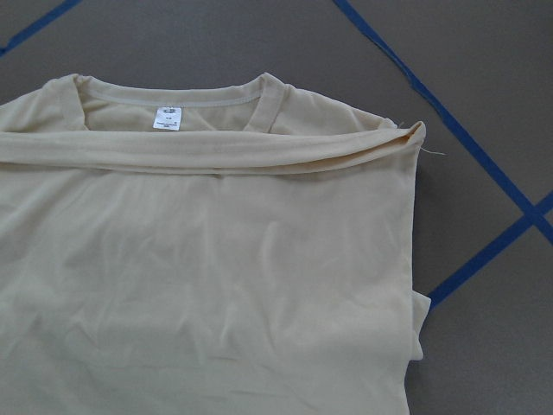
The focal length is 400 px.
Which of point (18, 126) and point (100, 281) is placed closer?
point (100, 281)

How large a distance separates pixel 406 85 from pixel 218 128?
16.4 cm

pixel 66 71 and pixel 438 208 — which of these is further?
pixel 66 71

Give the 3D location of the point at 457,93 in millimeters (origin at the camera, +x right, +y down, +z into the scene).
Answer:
(151, -94, 335)

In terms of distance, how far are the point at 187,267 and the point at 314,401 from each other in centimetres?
13.8

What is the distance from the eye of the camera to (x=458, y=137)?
328 mm

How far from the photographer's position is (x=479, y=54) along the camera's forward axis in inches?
13.41

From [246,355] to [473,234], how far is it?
198mm

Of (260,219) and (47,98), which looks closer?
(260,219)

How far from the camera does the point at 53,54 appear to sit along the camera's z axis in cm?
35.5

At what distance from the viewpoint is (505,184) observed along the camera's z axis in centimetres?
31.9

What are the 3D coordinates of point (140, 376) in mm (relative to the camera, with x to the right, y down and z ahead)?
(-104, 129, 302)

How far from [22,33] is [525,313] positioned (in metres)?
0.485

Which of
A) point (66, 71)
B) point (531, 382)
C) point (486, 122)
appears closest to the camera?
point (531, 382)

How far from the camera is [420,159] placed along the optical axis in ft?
1.068

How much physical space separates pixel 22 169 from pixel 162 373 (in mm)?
205

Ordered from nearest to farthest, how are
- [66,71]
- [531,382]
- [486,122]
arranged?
[531,382], [486,122], [66,71]

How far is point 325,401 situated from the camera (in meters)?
0.288

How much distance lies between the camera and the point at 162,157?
33.2 centimetres

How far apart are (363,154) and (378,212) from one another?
0.155ft

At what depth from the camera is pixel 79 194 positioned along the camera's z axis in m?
0.331

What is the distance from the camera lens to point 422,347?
29.9 centimetres

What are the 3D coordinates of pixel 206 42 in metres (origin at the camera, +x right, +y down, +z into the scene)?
(-0.063, -0.145, 0.354)
